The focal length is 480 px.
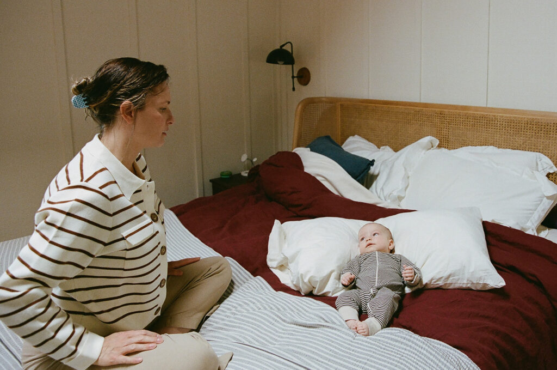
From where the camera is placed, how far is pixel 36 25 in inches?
96.2

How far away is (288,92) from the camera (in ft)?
11.3

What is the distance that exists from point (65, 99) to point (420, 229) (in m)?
2.00

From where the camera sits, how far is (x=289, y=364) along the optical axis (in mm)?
1176

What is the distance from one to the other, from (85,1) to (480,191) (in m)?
2.24

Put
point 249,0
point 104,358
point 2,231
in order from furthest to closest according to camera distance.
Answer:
point 249,0, point 2,231, point 104,358

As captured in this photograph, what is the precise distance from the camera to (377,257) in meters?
1.60

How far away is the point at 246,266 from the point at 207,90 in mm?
1724

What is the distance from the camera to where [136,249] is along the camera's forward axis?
1.14m

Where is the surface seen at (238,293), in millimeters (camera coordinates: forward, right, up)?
(1553, -130, -353)

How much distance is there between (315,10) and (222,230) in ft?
5.71

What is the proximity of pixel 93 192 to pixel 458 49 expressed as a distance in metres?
1.95

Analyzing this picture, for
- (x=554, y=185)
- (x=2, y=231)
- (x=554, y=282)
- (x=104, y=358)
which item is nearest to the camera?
(x=104, y=358)

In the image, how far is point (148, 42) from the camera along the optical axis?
2.86m

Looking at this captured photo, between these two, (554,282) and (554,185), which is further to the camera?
(554,185)

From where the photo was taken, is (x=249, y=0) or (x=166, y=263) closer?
(x=166, y=263)

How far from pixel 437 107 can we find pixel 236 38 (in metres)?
1.51

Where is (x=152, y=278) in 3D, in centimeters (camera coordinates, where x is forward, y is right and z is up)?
(120, -32, -23)

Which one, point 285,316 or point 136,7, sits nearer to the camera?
point 285,316

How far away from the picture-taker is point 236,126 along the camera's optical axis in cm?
338

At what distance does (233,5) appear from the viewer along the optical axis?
3.21 meters

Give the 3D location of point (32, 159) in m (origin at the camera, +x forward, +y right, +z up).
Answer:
(2.52, -1.30, 0.13)

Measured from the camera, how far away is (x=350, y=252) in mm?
1688
